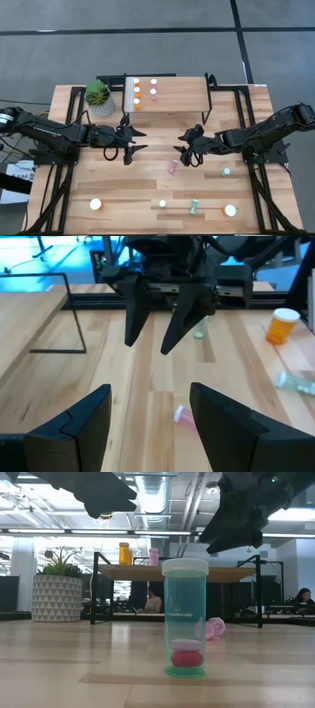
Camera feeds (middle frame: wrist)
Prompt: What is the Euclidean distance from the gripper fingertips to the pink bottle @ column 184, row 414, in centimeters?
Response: 24 cm

